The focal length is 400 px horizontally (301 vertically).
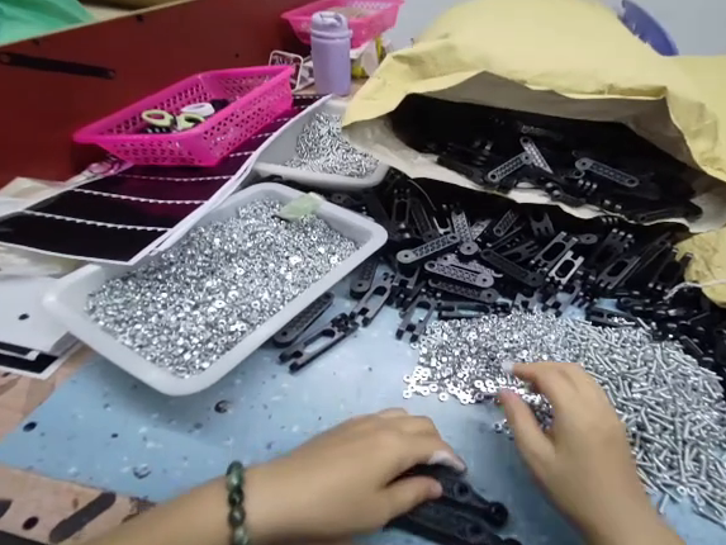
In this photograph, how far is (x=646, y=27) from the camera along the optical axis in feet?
2.843

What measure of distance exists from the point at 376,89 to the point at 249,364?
1.228 ft

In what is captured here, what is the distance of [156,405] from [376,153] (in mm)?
345

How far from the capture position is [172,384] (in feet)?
1.048

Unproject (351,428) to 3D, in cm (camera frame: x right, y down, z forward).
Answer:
(-0.4, 13.2, 29.4)

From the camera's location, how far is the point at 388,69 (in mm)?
392

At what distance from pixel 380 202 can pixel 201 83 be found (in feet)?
1.341

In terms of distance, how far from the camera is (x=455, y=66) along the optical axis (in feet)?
1.277

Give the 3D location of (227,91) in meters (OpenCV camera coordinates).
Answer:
(-0.214, -0.386, 0.619)

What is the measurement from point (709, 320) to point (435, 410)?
0.951 ft

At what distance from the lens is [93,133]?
19.49 inches

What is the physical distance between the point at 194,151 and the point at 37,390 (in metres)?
0.320

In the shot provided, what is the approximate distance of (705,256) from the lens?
14.93 inches

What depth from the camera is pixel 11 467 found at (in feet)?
1.134

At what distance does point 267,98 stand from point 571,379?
21.58 inches

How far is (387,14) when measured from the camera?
0.747m

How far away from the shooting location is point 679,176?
1.434ft

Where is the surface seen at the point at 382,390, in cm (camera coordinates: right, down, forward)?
(2.1, 12.9, 36.8)
